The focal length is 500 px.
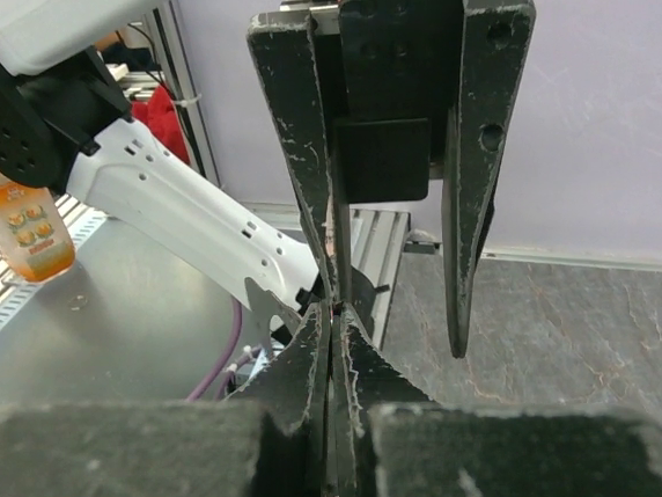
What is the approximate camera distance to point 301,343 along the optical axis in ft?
0.354

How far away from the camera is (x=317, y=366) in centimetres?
9.4

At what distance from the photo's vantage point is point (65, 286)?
66.6 cm

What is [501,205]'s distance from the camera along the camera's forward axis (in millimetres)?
676

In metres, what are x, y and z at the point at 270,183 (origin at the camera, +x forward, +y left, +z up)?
(0.747, 0.090, 0.096)

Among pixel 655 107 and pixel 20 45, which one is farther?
pixel 655 107

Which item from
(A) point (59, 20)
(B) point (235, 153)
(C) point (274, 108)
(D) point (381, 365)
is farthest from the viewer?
(B) point (235, 153)

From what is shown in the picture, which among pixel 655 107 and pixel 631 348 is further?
pixel 655 107

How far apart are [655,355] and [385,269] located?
0.304 meters

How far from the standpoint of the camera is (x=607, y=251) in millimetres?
677

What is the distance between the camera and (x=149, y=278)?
26.16 inches

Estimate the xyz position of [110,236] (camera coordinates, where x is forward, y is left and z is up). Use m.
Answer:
(0.748, 0.328, 0.017)

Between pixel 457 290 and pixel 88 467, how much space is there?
0.160m

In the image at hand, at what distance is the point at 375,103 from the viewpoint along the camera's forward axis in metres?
0.187

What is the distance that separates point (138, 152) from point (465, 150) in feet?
0.916

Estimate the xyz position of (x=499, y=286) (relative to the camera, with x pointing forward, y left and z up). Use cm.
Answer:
(59.3, -20.1, -4.6)

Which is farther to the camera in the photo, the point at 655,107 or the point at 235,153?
the point at 235,153

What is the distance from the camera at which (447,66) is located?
17.4cm

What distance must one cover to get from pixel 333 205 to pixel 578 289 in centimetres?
49.3

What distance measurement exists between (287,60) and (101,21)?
18.4 cm

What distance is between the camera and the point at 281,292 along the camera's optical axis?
39.3 cm

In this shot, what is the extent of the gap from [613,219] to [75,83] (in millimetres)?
630

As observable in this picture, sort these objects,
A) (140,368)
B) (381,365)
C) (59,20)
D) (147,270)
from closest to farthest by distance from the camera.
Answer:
(381,365) → (59,20) → (140,368) → (147,270)
